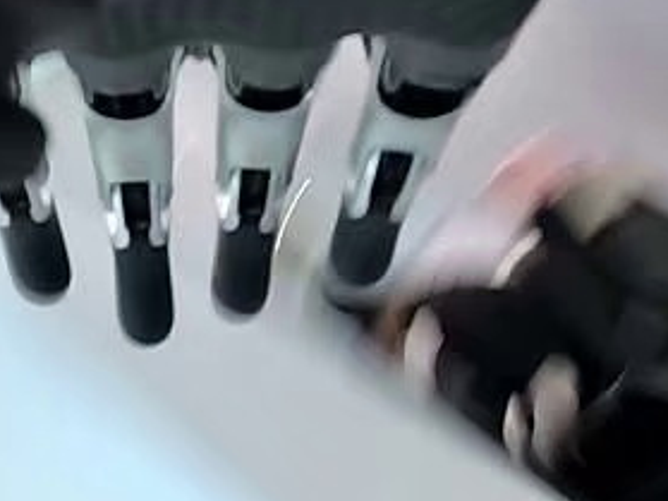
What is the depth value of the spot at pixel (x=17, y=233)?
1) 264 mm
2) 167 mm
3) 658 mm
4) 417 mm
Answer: 2
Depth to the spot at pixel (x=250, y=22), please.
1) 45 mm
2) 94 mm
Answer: 2
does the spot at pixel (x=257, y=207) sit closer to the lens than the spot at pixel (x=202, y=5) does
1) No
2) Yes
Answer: 1
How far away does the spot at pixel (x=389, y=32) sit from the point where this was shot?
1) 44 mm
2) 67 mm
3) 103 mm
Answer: 3
